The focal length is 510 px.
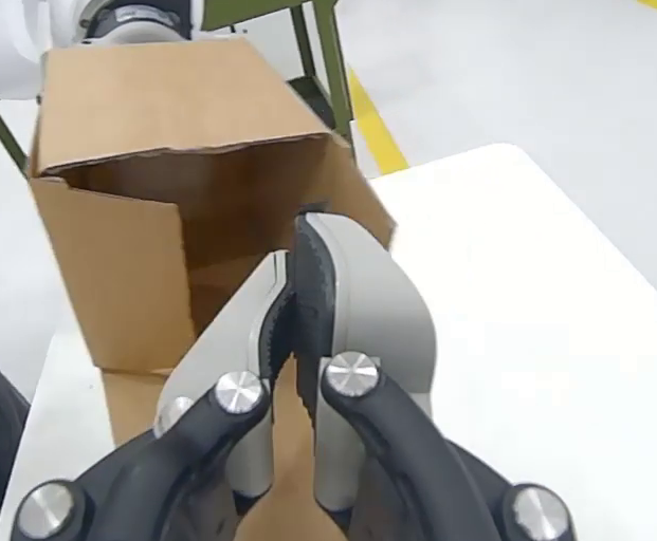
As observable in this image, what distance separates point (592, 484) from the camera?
0.338 meters

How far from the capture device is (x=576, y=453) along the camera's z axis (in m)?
0.354

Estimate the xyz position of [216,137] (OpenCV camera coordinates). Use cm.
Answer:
(-3.4, -3.9, 14.3)

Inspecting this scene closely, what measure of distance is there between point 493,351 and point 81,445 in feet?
1.235

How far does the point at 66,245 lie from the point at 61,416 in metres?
0.426

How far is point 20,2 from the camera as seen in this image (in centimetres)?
31.3

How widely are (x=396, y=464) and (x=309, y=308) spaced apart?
43 mm

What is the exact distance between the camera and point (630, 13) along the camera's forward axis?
2.032 metres

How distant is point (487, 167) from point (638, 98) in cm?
139.7

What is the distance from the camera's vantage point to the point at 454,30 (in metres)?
2.265

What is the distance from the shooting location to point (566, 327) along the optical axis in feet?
1.379

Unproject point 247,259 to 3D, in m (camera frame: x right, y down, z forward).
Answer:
(-0.039, -0.006, 0.226)

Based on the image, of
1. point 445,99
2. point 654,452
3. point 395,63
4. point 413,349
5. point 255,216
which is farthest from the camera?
point 395,63

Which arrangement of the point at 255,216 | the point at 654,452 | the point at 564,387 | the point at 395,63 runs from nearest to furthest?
the point at 255,216 < the point at 654,452 < the point at 564,387 < the point at 395,63

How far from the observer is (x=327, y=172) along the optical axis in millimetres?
166

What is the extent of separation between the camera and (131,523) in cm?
6.5

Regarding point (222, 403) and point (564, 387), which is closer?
point (222, 403)

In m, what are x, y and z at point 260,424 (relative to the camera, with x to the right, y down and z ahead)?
(-0.012, 0.026, 0.085)

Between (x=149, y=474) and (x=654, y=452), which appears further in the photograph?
(x=654, y=452)

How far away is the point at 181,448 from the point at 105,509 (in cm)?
1.3

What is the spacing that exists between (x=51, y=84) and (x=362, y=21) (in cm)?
272.4

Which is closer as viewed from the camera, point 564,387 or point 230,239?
point 230,239

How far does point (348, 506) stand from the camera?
0.286ft
